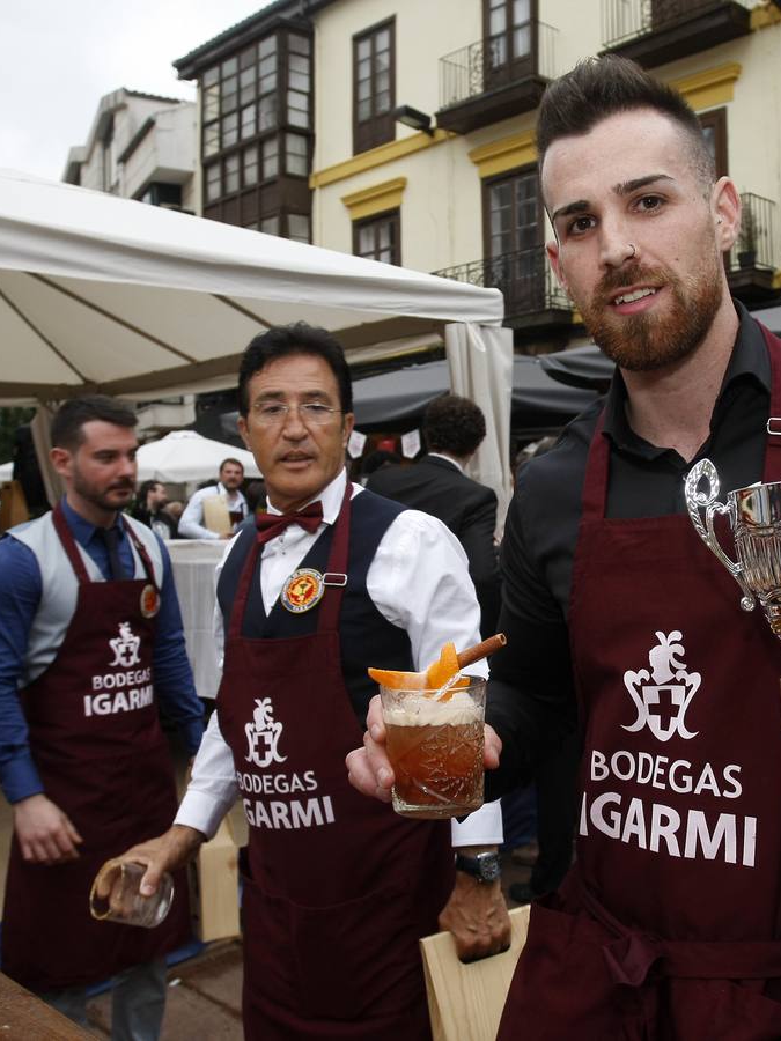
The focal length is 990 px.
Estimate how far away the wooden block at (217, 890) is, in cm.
313.1
